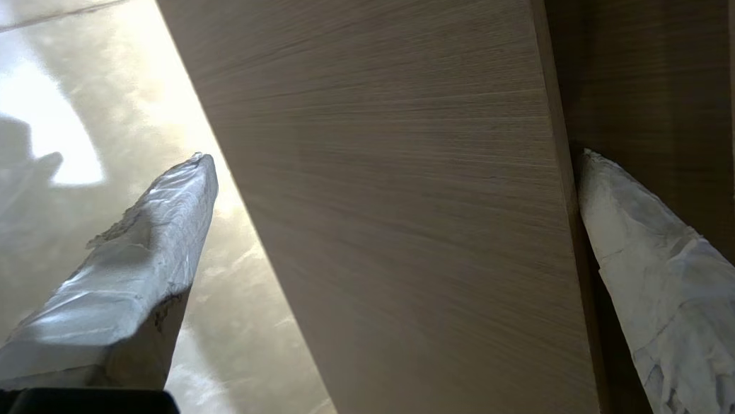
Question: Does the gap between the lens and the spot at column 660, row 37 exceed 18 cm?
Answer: No

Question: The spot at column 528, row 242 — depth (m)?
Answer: Roughly 0.14 m

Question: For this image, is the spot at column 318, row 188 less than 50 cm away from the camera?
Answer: Yes

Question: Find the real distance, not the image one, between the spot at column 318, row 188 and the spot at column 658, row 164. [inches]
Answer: Roughly 6 in

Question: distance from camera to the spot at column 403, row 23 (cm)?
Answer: Roughly 13 cm

